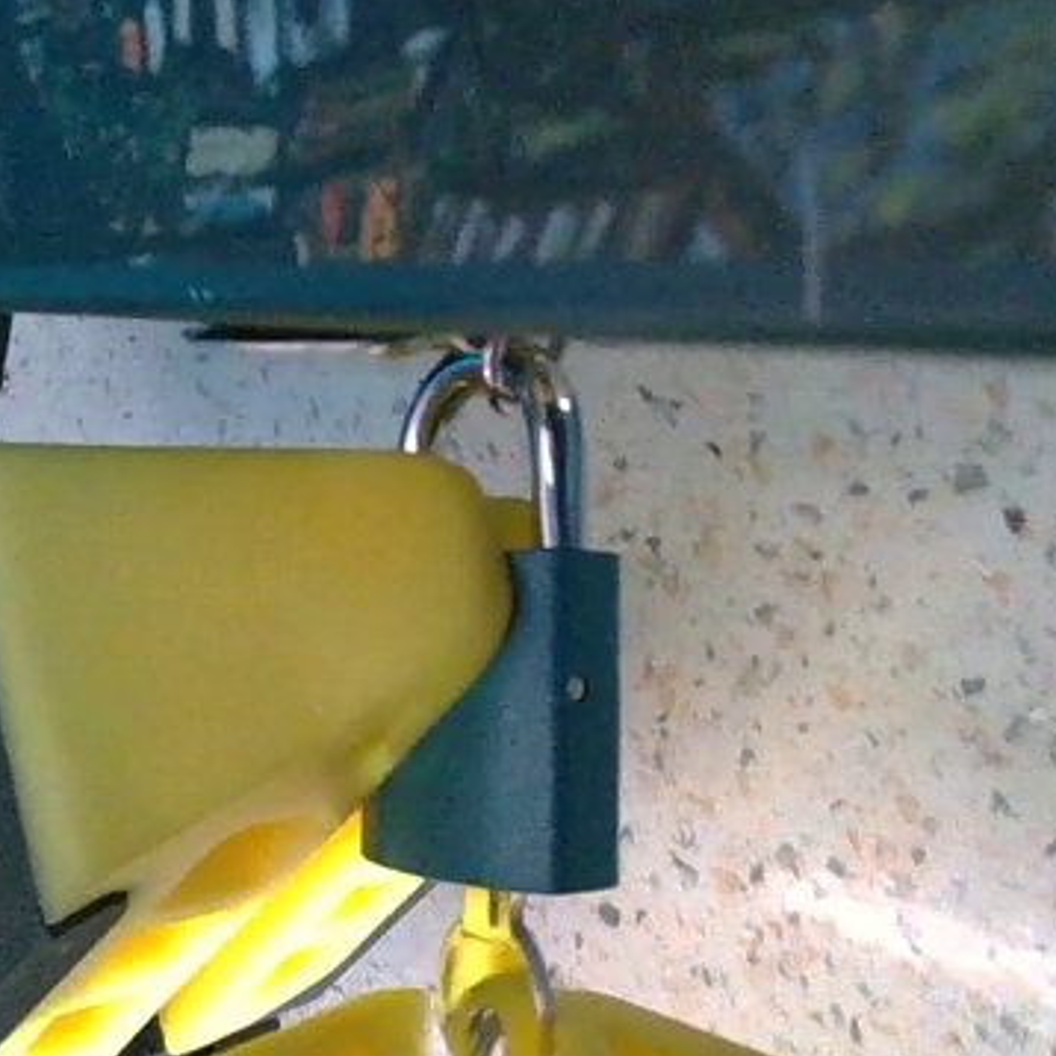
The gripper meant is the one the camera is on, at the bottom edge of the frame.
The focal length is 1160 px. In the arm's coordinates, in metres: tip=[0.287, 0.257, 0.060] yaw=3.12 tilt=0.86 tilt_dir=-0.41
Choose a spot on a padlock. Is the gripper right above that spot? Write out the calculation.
Padlock: pixel (523, 727)
Going straight down, the gripper lands at: (514, 1033)
Gap right in the image ≈ 0.004 m
Gap up in the image ≈ 0.028 m
Image right, in the arm's axes = (cos(yaw), sin(yaw)) = (cos(3.12), sin(3.12)) = (-1.000, 0.022)
Image up, in the arm's axes = (-sin(yaw), cos(yaw)) = (-0.022, -1.000)
Move = gap right × image right + gap up × image up = 0.004 × (-1.000, 0.022) + 0.028 × (-0.022, -1.000) = (-0.005, -0.028) m
Goal = tip + move = (0.287, 0.257) + (-0.005, -0.028) = (0.282, 0.229) m
Distance to move = √((-0.005)² + (-0.028)²) = 0.028 m
Lined up (within 0.02 m)? 0.028 ≥ 0.02, so no
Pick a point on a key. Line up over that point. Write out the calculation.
Key: pixel (494, 998)
Going straight down, the gripper lands at: (514, 1033)
Gap right in the image ≈ -0.002 m
Gap up in the image ≈ 0.002 m
Image right, in the arm's axes = (cos(yaw), sin(yaw)) = (cos(3.12), sin(3.12)) = (-1.000, 0.022)
Image up, in the arm's axes = (-sin(yaw), cos(yaw)) = (-0.022, -1.000)
Move = gap right × image right + gap up × image up = -0.002 × (-1.000, 0.022) + 0.002 × (-0.022, -1.000) = (0.002, -0.002) m
Goal = tip + move = (0.287, 0.257) + (0.002, -0.002) = (0.289, 0.255) m
Distance to move = √(0.002² + (-0.002)²) = 0.003 m
Lined up already (within 0.02 m)? 0.003 < 0.02, so yes
